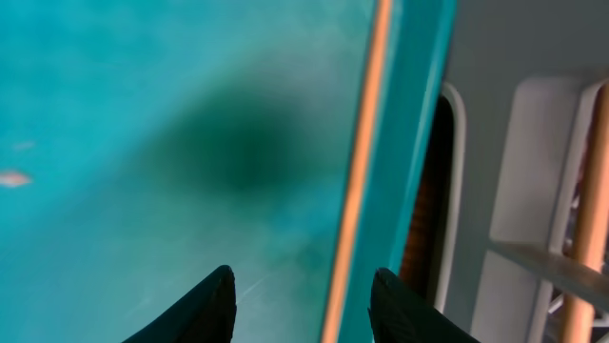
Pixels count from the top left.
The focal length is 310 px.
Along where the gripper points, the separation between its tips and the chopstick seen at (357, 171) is 6 centimeters.
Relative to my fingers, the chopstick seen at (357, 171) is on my right.
